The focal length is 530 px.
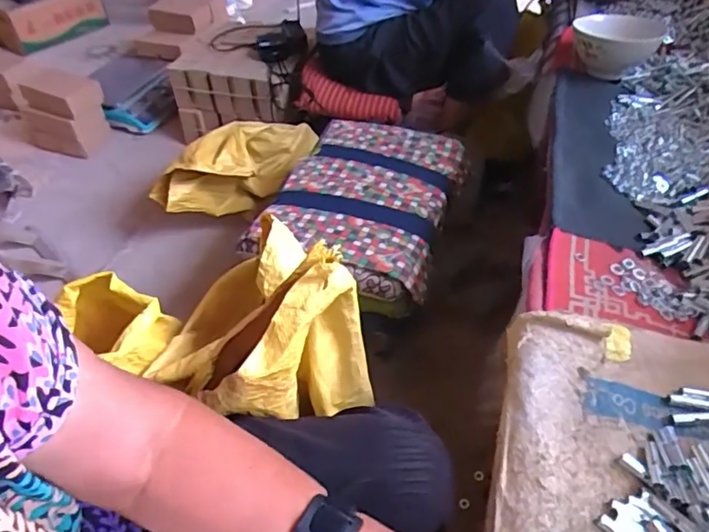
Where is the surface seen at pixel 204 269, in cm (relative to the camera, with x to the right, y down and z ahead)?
(-39.4, 0.8, 138.2)

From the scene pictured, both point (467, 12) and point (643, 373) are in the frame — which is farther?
point (467, 12)

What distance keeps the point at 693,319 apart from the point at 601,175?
254 mm

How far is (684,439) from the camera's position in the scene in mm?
469

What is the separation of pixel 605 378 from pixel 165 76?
5.479 ft

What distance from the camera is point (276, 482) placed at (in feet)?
1.131

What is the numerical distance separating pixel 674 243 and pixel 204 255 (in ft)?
3.556

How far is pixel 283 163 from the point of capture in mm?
1407

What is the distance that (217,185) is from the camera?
1291mm

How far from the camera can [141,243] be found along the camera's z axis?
1.406 m

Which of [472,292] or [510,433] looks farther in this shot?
[472,292]

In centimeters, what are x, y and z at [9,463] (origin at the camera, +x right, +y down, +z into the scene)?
(-16.8, 9.6, 25.6)

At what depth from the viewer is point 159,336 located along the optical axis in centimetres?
69.6

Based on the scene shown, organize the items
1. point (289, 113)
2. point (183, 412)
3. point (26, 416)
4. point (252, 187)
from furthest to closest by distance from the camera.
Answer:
point (289, 113), point (252, 187), point (183, 412), point (26, 416)

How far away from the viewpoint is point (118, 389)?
0.318 meters

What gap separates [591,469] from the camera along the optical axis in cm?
44.8

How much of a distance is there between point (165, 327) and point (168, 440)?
0.385m

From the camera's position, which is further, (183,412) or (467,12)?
(467,12)

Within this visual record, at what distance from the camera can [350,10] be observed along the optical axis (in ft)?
4.223

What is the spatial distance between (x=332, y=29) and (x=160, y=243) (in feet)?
2.341

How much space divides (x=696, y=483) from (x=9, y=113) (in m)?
2.273

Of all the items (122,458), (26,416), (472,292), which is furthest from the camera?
(472,292)

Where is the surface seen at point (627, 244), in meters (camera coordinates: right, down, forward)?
(0.325, -0.025, 0.628)
